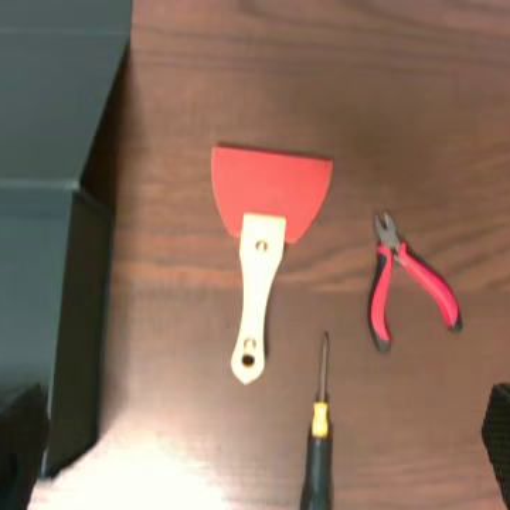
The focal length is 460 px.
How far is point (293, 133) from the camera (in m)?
0.391
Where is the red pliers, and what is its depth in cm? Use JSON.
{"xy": [427, 282], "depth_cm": 36.3}
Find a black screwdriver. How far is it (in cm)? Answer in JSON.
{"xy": [318, 424], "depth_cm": 34.2}
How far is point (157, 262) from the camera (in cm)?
37.2
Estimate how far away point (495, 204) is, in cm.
38.3
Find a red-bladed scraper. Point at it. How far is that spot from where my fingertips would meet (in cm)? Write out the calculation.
Where the fingertips would meet: pixel (261, 422), depth ≈ 9.5 cm
Red-bladed scraper: pixel (267, 269), depth ≈ 35.7 cm
Ahead = object depth − fingertip depth = 35.7 − 9.5 = 26.2 cm
Right of the fingertips ≈ 0.4 cm
Down from the fingertips ≈ -2.2 cm
Distance = √(ahead² + right² + down²) = √(26.2² + 0.4² + (-2.2)²) = 26.3 cm
